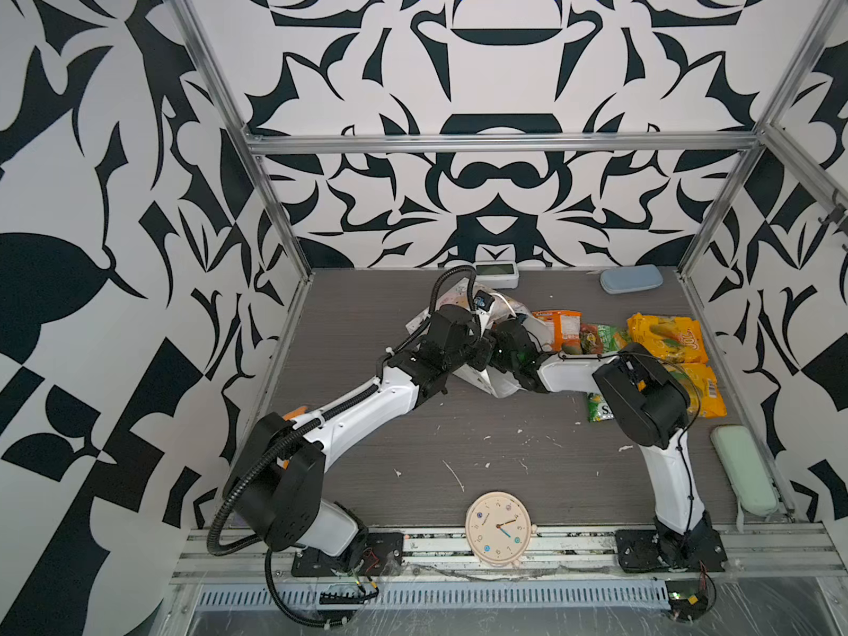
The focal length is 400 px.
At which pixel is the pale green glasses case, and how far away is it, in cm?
(752, 479), 81.3 cm
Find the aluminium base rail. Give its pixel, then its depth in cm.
(766, 566), 73.8 cm
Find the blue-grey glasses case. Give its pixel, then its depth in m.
(614, 280), 1.175 m
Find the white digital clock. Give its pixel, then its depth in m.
(503, 273), 1.253 m
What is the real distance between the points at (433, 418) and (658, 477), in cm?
49.4
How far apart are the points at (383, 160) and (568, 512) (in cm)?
90.7
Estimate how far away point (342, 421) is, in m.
0.489
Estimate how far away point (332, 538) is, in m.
0.607
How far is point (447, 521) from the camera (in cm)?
79.0
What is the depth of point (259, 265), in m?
1.047
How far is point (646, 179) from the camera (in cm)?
105.5
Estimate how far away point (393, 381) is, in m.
0.585
